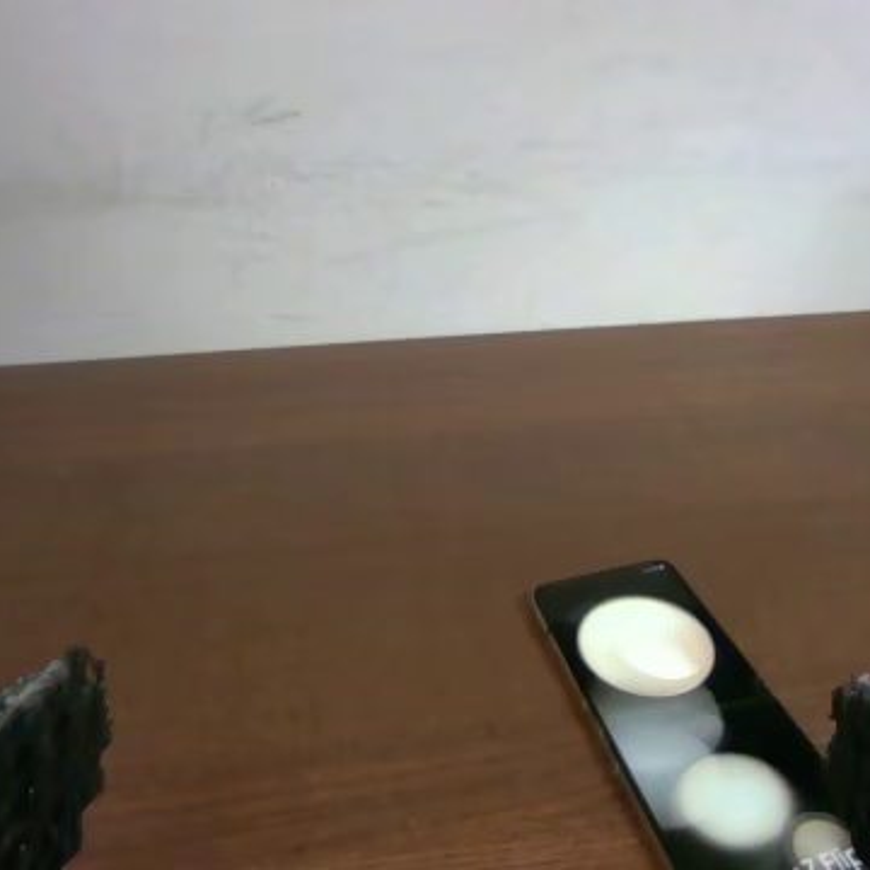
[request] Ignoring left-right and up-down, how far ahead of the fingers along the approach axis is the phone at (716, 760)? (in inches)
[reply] About 5.2 inches.
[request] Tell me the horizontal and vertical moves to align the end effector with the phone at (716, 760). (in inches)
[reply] Right: 3.3 inches, down: 6.1 inches.
